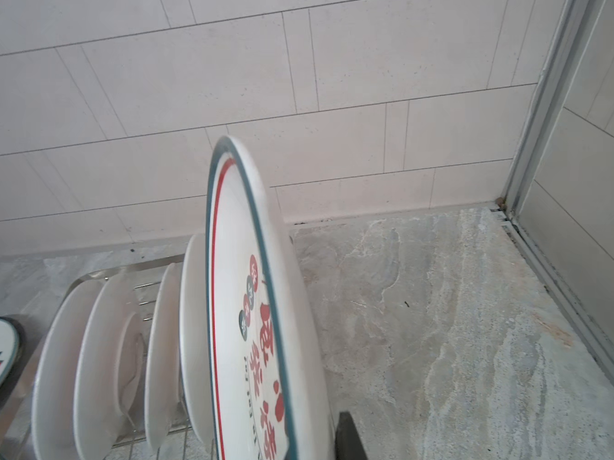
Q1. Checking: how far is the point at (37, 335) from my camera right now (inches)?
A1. 20.2 inches

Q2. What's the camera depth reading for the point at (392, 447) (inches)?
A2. 12.5 inches

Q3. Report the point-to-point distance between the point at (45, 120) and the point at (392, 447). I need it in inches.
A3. 27.4 inches

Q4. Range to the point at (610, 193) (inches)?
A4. 16.2 inches

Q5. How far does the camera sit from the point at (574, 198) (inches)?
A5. 18.5 inches

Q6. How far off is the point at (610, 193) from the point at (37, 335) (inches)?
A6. 35.2 inches

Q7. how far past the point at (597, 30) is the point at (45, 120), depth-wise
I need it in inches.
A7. 4.6 inches

